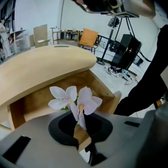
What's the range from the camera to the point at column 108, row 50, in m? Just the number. 1.337
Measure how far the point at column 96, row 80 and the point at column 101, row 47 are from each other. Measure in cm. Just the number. 172.2
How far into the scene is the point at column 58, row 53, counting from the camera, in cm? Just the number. 19.7
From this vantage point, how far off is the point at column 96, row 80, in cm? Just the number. 21.5
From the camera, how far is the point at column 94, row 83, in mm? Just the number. 230
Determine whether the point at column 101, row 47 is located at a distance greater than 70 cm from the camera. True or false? True
